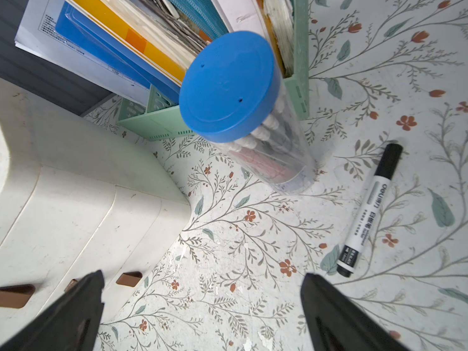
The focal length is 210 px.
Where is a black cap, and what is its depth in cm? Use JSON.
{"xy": [393, 150], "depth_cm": 22.9}
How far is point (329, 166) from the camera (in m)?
0.27
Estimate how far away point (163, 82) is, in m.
0.38
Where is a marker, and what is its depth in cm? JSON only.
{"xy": [368, 212], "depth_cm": 22.3}
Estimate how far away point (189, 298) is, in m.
0.32
